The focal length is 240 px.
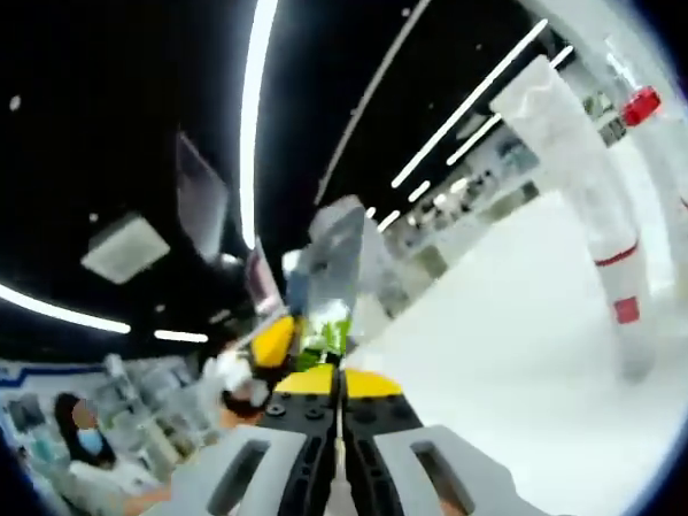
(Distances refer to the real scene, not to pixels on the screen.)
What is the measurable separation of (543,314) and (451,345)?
5.30 inches

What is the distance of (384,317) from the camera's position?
2.118 metres

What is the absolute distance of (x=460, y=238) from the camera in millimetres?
2589

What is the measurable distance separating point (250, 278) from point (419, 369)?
2.578 feet

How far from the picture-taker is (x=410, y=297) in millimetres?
3568

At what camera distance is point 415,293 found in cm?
355.2

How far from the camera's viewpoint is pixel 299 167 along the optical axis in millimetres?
3540

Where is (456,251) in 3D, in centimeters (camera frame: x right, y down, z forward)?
(135.2, -8.5, 271.1)

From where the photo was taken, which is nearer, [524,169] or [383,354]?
[383,354]

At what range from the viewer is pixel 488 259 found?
0.529 metres

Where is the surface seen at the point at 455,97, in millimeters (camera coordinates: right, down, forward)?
(2033, -2940, 3393)

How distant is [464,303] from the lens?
0.395 metres

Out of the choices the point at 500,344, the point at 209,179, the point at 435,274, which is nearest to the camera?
the point at 500,344

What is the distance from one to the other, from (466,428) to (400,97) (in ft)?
12.636

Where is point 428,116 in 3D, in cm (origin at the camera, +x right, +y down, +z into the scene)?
(155.0, -258.0, 371.5)

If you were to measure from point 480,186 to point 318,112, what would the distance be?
11.643 ft

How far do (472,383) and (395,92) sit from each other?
3.656m

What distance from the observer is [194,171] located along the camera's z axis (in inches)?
26.17

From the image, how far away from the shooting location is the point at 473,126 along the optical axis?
4.065 metres

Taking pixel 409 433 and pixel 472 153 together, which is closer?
pixel 409 433

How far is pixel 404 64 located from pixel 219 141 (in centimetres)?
245.4

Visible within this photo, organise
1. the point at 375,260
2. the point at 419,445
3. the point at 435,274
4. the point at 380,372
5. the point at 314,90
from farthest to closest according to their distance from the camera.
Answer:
1. the point at 375,260
2. the point at 435,274
3. the point at 314,90
4. the point at 380,372
5. the point at 419,445

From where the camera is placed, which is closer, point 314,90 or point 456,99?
point 314,90
